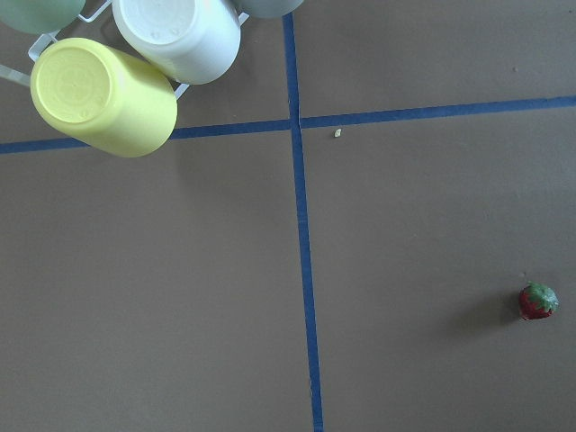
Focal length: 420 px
Question: 30 cm: is the strawberry @ (538, 301) farther than that from the camera?
Answer: Yes.

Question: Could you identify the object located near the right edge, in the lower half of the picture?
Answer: It appears to be a strawberry, possibly an artificial one, with a green top.

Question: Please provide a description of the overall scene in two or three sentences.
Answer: The photograph shows a flat grey-brown surface crossed by dark blue lines. Several pale cups or similar rounded containers, including a yellow one and a white one, are grouped at the upper left, where parts of a white rack are also visible. A small red object with a green top rests alone toward the right side.

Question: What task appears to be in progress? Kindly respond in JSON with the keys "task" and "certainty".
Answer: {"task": "unclear; possibly a tabletop manipulation task, as no object is visibly being held or moved", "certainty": "low"}

